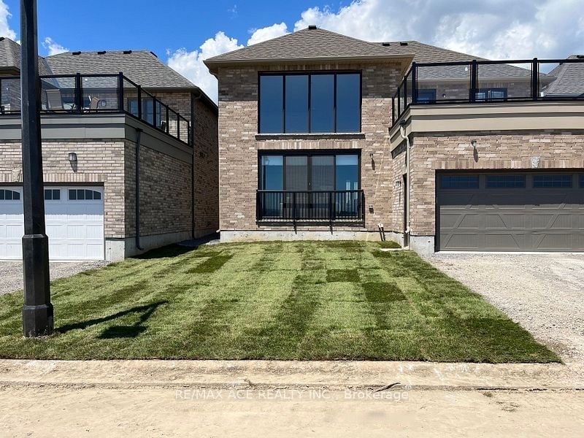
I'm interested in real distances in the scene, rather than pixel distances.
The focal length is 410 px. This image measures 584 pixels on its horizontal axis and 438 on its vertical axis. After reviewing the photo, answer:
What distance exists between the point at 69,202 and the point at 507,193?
1311 cm

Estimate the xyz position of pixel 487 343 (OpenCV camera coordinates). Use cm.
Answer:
(239, 152, 504)

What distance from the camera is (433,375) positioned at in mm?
4305

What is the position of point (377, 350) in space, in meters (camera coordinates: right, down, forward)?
(1.00, 1.55, 4.88)

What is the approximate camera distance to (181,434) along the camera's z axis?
332 cm

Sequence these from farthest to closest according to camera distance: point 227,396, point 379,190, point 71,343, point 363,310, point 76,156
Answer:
1. point 379,190
2. point 76,156
3. point 363,310
4. point 71,343
5. point 227,396

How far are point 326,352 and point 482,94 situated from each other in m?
13.3

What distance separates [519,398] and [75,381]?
440 centimetres

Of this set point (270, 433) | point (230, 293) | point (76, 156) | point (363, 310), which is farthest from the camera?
point (76, 156)

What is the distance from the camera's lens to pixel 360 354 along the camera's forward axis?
15.6 ft

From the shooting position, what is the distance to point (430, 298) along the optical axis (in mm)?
7246

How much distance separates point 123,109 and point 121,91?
55 cm

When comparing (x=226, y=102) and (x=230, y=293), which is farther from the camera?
(x=226, y=102)

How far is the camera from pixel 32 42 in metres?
5.35

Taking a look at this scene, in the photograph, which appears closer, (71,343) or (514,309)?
(71,343)

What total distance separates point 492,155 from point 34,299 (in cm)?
1167

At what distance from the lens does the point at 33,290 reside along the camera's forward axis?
5.39 metres

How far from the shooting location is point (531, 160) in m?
11.8

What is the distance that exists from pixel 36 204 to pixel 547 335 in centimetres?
687

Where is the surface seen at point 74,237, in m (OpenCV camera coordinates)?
(-6.62, 0.57, 12.59)

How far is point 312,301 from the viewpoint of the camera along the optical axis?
7219 millimetres

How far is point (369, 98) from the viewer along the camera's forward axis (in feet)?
52.2

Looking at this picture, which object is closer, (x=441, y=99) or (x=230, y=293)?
(x=230, y=293)
